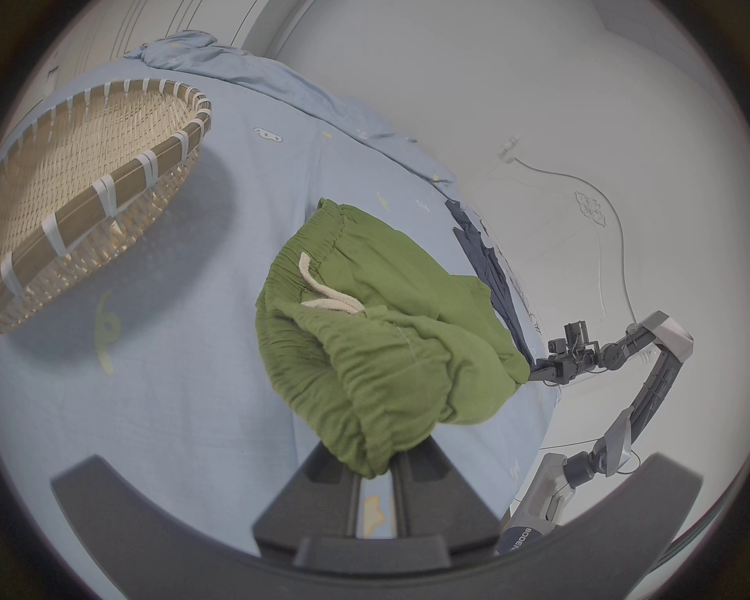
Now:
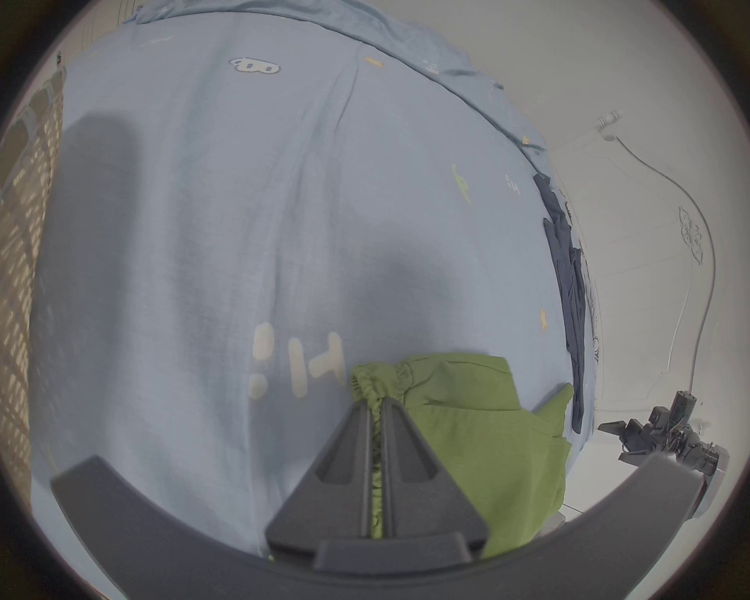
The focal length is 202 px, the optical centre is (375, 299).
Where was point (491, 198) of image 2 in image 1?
[405, 211]
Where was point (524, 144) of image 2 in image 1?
[435, 180]
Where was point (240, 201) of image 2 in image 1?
[285, 195]
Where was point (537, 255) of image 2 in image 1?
[447, 245]
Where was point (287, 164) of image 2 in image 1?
[301, 186]
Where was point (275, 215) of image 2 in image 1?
[301, 202]
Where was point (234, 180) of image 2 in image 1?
[281, 187]
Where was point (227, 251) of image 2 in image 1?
[284, 210]
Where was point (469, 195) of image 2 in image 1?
[389, 208]
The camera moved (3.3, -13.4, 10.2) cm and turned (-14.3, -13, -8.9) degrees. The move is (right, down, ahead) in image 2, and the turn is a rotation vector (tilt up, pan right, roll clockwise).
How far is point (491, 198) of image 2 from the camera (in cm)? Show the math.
In image 1: (405, 211)
Lens distortion: too large to triangulate
Depth: about 22.5 cm
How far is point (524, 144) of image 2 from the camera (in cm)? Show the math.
In image 1: (435, 180)
Lens distortion: too large to triangulate
Depth: about 42.4 cm
